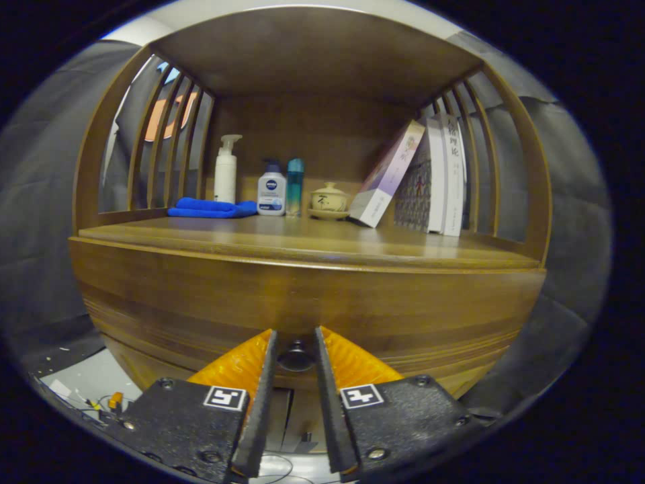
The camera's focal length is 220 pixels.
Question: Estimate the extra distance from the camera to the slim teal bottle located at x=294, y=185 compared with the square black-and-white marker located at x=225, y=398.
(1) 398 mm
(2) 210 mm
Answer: (1)

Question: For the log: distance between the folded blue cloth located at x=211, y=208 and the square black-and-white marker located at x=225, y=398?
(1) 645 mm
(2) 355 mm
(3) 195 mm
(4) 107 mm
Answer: (2)

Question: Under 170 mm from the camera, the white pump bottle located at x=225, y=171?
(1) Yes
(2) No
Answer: (2)

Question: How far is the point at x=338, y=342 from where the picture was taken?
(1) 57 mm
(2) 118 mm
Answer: (2)

